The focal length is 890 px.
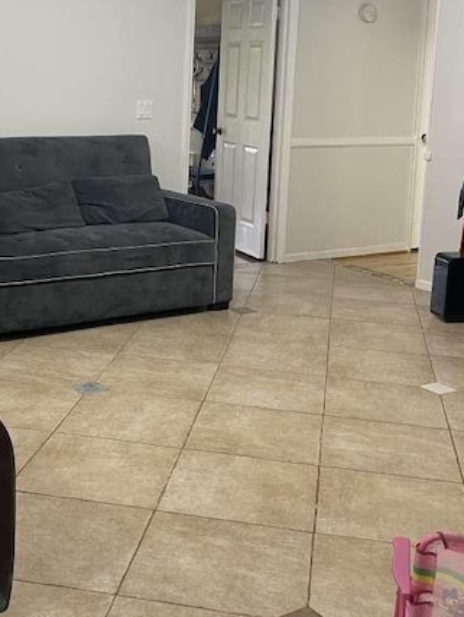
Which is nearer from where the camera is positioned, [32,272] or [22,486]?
[22,486]

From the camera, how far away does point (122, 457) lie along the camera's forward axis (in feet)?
10.9

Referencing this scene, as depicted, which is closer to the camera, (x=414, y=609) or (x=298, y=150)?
(x=414, y=609)

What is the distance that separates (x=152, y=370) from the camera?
4238mm

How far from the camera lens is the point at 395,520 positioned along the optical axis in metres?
3.03

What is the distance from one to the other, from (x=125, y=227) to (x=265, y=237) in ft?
5.78

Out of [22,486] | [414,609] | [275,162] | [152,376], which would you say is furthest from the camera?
[275,162]

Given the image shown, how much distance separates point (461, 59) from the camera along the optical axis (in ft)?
18.1

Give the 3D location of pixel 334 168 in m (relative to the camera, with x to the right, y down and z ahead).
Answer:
(0.77, -1.06, 6.69)

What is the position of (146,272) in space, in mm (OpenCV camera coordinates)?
(-469, -200, 4874)

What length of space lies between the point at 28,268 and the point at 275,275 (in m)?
2.26

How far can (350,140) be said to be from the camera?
669 centimetres

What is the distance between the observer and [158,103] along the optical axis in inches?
227

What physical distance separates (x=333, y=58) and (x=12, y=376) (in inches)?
143

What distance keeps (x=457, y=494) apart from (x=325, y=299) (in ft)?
8.39

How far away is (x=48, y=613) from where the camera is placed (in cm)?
244

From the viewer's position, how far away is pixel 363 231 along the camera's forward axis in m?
7.05

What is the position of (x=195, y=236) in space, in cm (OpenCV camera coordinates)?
(-21, -42, 509)

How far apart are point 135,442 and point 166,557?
30.5 inches

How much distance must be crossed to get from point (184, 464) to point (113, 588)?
795 mm

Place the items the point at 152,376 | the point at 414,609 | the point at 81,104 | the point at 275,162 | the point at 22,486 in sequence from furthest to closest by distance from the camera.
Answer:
the point at 275,162 > the point at 81,104 > the point at 152,376 > the point at 22,486 > the point at 414,609

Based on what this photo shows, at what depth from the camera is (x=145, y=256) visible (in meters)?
4.85
